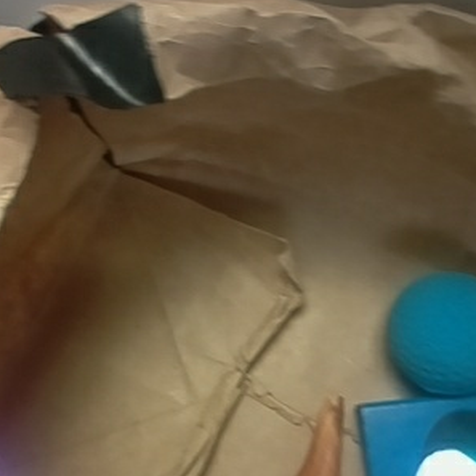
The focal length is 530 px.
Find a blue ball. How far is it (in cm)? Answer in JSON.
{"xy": [452, 321], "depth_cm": 17.0}
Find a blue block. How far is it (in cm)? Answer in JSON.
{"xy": [395, 425], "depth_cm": 17.4}
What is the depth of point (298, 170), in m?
0.21
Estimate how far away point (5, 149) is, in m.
0.12
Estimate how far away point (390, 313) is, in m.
0.19
